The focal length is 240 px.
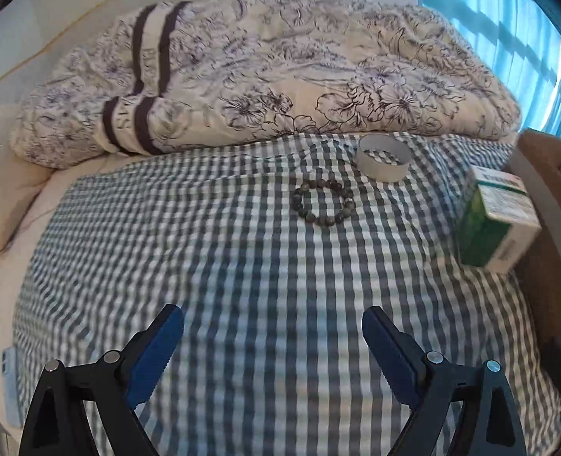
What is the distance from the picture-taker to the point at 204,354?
0.195m

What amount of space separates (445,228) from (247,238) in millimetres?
247

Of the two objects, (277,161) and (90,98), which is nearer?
(277,161)

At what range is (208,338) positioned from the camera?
204mm

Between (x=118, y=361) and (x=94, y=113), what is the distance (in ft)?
1.748

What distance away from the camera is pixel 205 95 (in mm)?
379

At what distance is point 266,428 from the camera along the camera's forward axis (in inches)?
5.91

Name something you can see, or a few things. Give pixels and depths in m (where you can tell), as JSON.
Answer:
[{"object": "checked cloth", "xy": [243, 287], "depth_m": 0.238}, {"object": "phone", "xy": [10, 384]}, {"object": "green-and-white carton", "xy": [495, 225]}, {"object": "dark bead bracelet", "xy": [323, 204]}, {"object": "cardboard box", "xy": [553, 217]}, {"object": "floral duvet", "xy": [266, 69], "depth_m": 0.401}]

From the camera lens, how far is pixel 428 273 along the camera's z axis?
0.728ft

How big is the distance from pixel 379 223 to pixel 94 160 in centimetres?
68.6

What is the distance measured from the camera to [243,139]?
0.378m

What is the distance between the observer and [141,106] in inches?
14.39

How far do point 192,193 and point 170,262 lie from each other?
113mm

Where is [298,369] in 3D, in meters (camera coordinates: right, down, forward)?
(0.016, 0.122, 0.180)

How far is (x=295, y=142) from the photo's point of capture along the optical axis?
367mm

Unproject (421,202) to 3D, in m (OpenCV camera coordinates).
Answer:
(0.188, -0.036, 0.278)

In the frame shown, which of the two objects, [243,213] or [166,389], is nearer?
[166,389]

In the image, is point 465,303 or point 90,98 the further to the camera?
point 90,98
